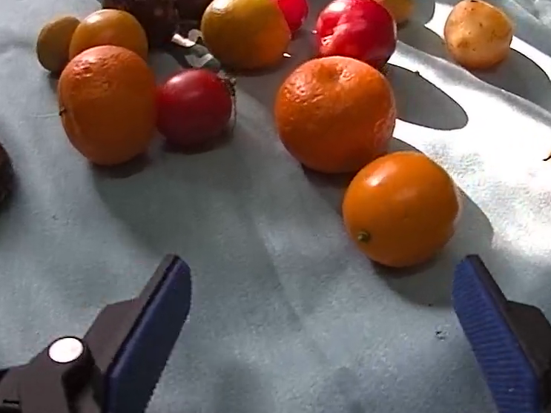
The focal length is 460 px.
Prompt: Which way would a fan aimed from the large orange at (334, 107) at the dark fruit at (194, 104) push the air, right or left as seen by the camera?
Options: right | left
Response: left

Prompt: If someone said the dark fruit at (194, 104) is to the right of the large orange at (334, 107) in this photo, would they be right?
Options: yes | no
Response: no

